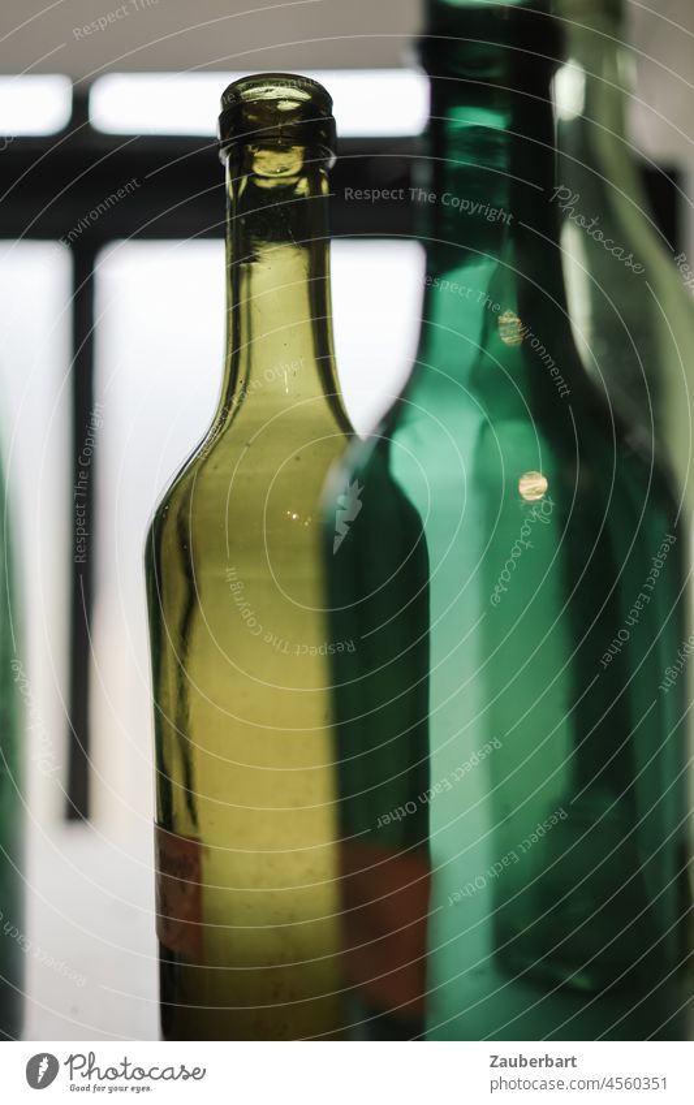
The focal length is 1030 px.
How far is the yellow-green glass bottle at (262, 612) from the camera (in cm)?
26.1
